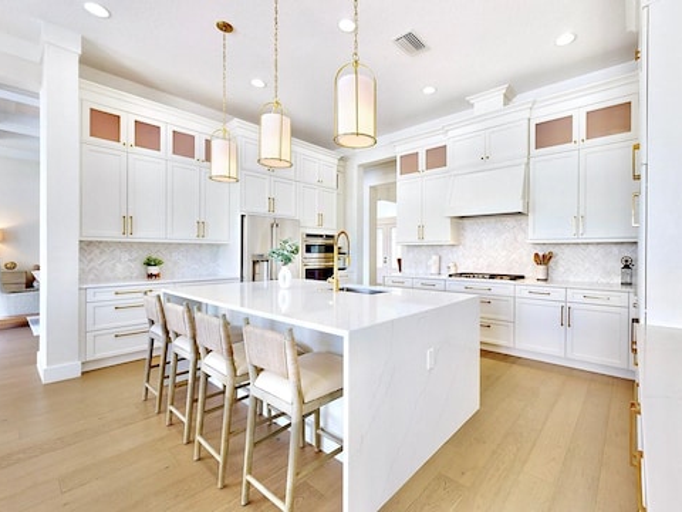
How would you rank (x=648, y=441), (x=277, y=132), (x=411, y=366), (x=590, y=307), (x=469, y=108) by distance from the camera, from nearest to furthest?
(x=648, y=441) < (x=411, y=366) < (x=277, y=132) < (x=590, y=307) < (x=469, y=108)

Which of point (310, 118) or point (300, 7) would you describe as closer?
point (300, 7)

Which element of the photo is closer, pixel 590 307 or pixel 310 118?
pixel 590 307

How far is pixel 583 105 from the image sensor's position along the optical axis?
3.08 metres

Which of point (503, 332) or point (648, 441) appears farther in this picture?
point (503, 332)

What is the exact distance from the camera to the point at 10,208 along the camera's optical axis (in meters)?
7.17

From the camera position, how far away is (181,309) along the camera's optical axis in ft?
7.32

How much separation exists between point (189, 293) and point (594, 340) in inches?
142

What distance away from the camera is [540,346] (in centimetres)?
322

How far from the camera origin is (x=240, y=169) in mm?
4531

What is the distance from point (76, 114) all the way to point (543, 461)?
15.8 feet

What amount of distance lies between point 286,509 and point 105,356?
313 centimetres

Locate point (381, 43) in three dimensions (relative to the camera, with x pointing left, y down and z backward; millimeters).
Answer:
(-412, -2011, -3057)

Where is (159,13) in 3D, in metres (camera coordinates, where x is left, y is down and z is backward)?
(1.46, -2.01, -2.94)

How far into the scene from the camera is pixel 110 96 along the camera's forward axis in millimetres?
3788

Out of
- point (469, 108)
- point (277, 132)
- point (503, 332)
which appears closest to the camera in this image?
point (277, 132)

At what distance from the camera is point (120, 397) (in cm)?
297

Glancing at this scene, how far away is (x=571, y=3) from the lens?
7.67 ft

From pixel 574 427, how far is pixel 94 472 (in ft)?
9.71

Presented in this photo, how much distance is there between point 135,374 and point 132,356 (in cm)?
52

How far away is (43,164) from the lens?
3.44 meters

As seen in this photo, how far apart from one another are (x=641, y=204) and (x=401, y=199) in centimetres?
343

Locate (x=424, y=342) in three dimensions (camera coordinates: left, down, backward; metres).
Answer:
(-0.48, 0.48, -1.76)
